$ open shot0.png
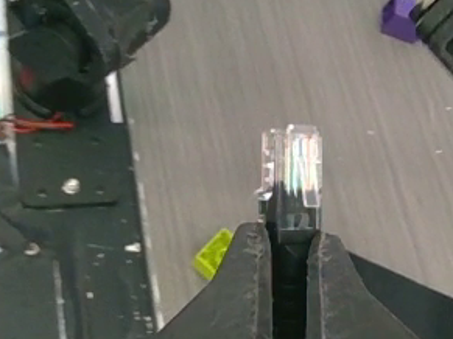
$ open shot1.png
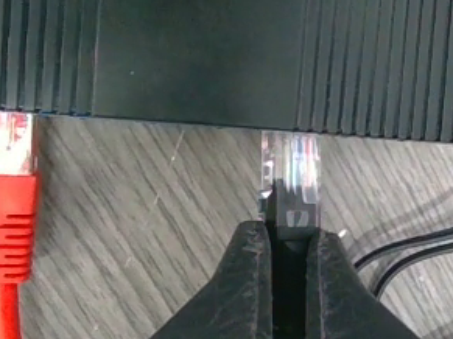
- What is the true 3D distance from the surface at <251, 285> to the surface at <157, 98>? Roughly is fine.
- About 41 mm.
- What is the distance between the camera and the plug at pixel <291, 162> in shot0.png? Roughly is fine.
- About 136 mm.
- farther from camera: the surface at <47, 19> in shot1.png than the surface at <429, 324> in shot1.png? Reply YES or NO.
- NO.
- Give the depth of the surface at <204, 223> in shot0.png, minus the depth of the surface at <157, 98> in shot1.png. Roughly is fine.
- 398 mm.
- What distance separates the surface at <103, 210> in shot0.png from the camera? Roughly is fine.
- About 505 mm.
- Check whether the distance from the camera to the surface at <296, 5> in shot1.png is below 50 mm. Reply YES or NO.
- NO.
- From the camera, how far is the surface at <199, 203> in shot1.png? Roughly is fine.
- About 157 mm.
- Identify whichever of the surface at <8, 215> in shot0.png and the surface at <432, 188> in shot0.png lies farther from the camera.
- The surface at <432, 188> in shot0.png.
